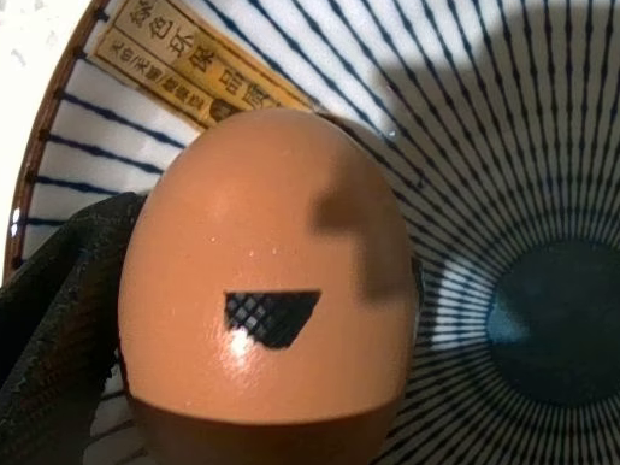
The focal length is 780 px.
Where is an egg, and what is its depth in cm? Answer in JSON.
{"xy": [267, 307], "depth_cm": 9.2}
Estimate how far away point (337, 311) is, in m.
0.094
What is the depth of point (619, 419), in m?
0.141
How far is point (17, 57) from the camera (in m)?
0.137
